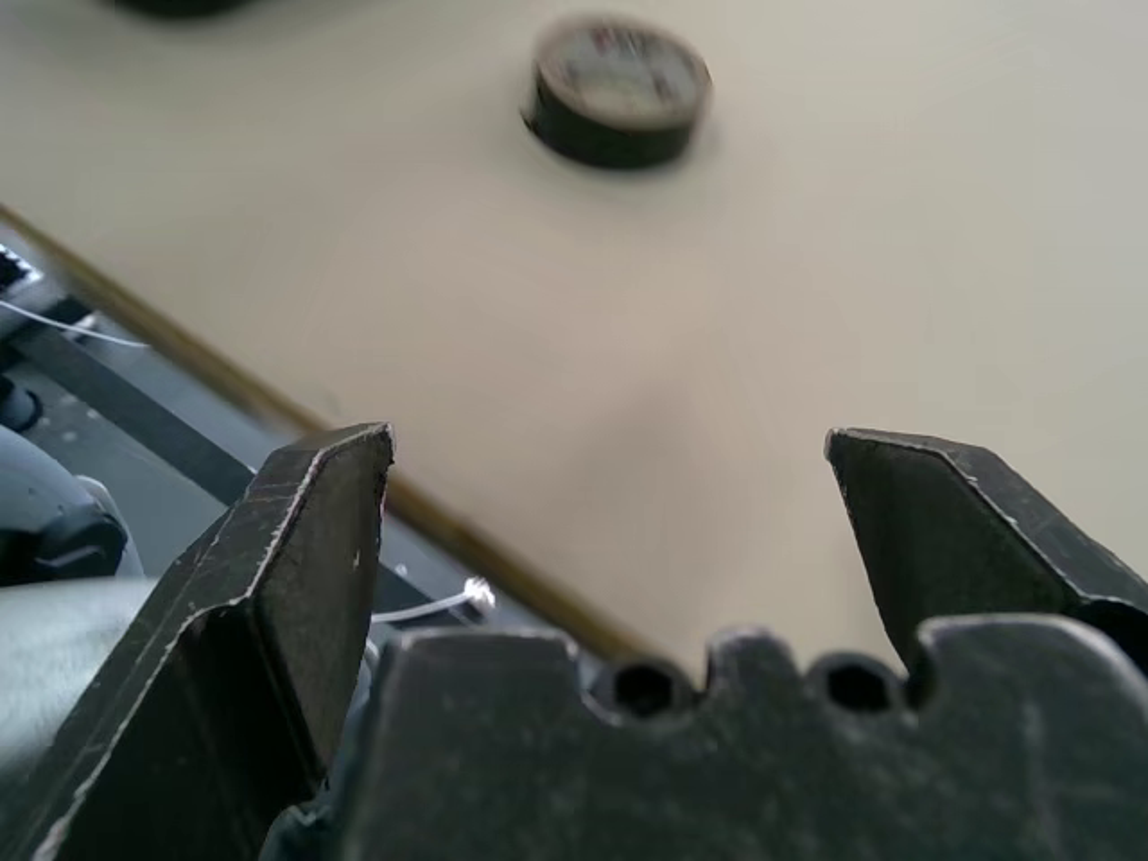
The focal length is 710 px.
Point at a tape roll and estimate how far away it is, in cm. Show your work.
Pixel: (614, 90)
Endpoints: (532, 74), (701, 116)
Span in pixels = sqrt((701 - 532)^2 + (116 - 74)^2) = 174 px
Physical span: about 5.0 cm
Depth = focal length * physical span / span in pixels = 710 * 5.0 / 174 = 20.4 cm
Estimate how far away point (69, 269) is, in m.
0.16
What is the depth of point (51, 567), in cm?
48.8
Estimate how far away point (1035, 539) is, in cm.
6.4
